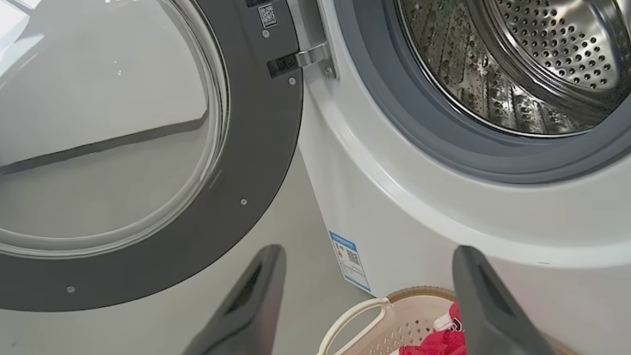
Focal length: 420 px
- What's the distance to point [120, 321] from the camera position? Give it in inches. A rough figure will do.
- Roughly 34 inches from the viewpoint.
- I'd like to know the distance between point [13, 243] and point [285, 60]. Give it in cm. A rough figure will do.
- 34 centimetres or so.
